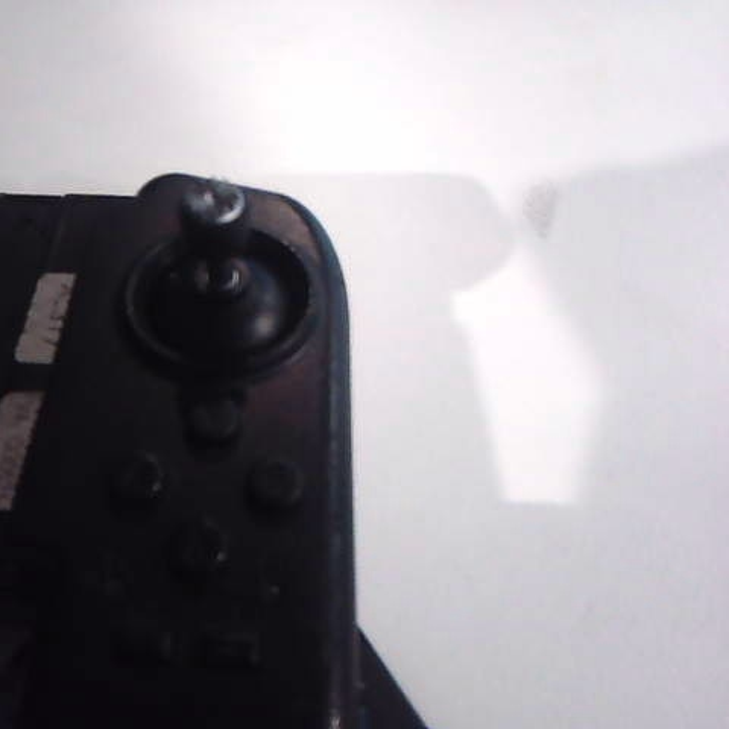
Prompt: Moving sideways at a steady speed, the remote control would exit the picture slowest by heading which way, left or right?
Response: right

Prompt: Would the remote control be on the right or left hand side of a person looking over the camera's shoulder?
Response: left

